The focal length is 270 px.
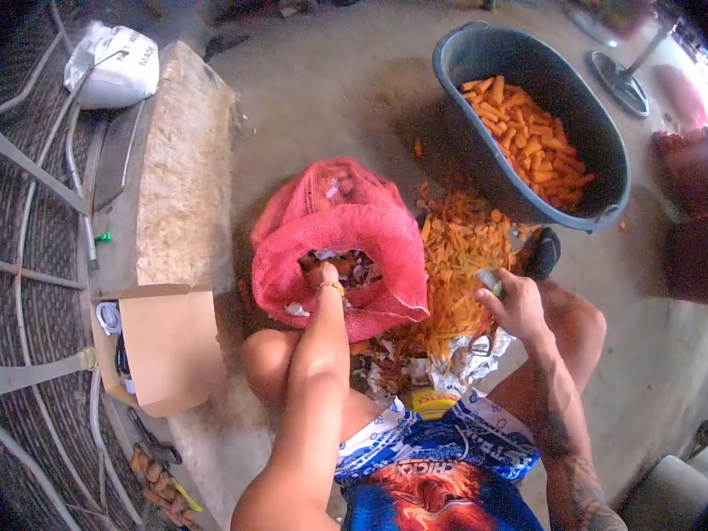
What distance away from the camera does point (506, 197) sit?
0.77m

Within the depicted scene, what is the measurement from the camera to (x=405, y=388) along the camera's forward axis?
30.96 inches

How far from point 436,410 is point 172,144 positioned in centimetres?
113.1

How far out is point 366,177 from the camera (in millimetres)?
651

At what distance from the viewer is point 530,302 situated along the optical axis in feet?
1.11

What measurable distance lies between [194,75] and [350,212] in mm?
1017

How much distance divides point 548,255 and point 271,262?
0.84 meters

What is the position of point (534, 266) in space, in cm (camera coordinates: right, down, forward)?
(58.0, -0.5, 73.4)

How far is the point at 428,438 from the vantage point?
0.42 metres

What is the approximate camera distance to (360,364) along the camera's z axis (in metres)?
0.84

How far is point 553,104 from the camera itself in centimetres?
64.7

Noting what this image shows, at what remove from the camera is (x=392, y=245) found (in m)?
0.58

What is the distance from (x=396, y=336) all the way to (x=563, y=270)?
701 millimetres

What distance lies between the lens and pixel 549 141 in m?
0.66

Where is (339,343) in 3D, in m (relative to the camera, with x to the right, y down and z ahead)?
(-0.025, 0.131, 0.443)

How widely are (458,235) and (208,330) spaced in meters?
0.74

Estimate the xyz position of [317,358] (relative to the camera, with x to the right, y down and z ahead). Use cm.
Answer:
(-5.5, 13.8, 38.2)

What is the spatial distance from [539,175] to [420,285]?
1.792 ft
